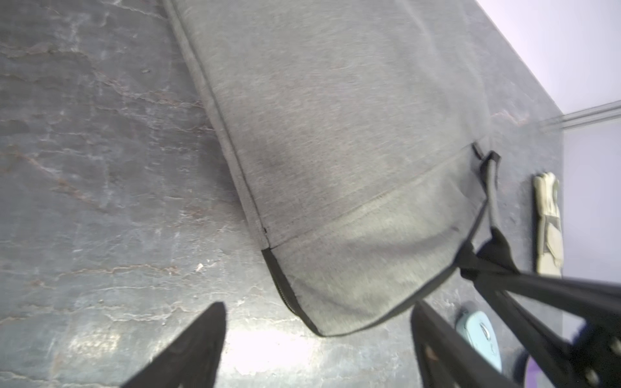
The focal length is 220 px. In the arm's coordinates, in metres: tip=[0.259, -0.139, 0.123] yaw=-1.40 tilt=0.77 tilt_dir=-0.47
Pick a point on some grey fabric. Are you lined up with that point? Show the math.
Grey fabric: pixel (341, 89)
Spot straight below the gripper: (249, 268)
Gap right in the picture ≈ 0.049 m
Gap up in the picture ≈ 0.132 m
Picture right, in the arm's axes = (cos(yaw), sin(yaw)) = (cos(-1.40), sin(-1.40)) = (0.170, -0.985)
Picture up, in the arm's axes = (-sin(yaw), cos(yaw)) = (0.985, 0.170)
Move = gap right × picture right + gap up × picture up = 0.049 × (0.170, -0.985) + 0.132 × (0.985, 0.170) = (0.138, -0.026) m
New position = tip + move = (0.259, -0.139) + (0.138, -0.026) = (0.397, -0.165) m
Distance to move = √(0.138² + (-0.026)²) = 0.140 m
Lined up (within 0.02 m)? 0.140 ≥ 0.02, so no
